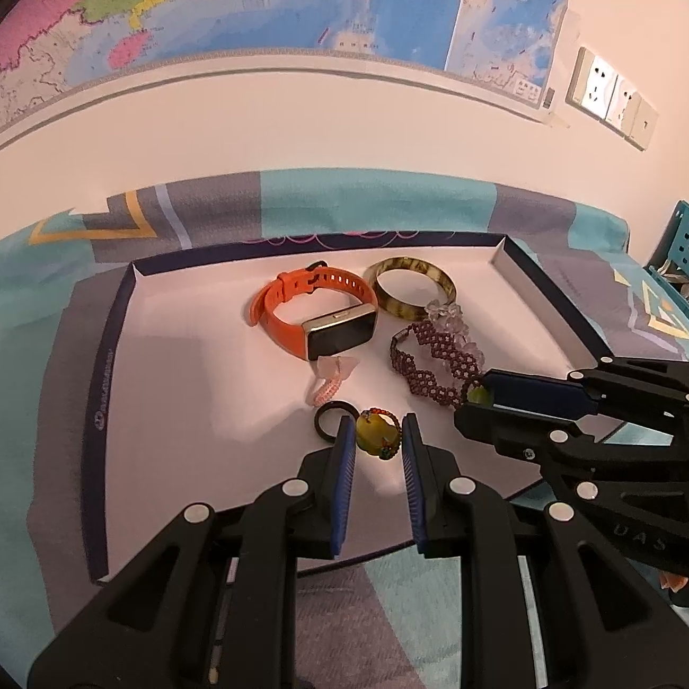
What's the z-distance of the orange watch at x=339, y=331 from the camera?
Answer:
16.8 centimeters
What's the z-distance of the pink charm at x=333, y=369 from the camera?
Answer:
16.3 centimeters
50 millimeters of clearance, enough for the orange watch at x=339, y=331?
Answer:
Nope
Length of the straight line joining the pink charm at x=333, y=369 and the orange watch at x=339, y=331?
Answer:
2.0 centimeters
